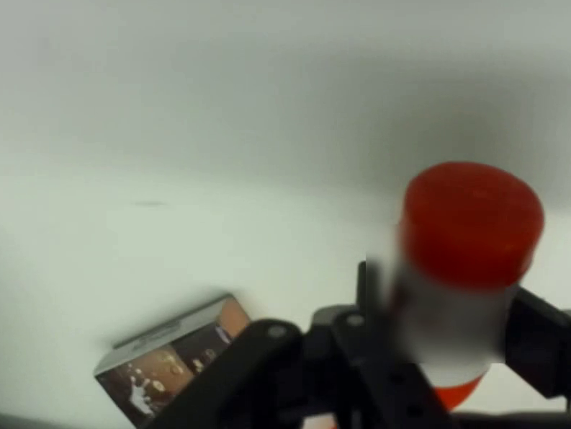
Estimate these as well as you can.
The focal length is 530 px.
- Depth estimate for pixel x=356, y=184, please. Answer in millimeters. Tell me briefly.
- Somewhere near 203 millimetres.
- Next, the distance between pixel x=459, y=176 and the small printed box at pixel x=167, y=368. Answer in millimeters. Tell me briefly.
- Looks like 161 millimetres.
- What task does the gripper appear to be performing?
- The gripper appears to be grasping a white bottle with a red cap in order to move it.
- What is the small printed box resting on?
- A plain, pale surface
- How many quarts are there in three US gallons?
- There are twelve quarts in three US gallons.
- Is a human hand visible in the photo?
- No, none is visible.
- Which is further off, the spot at pixel x=473, y=223 or the small printed box at pixel x=167, y=368? Tell me briefly.
- The small printed box, I'd say.
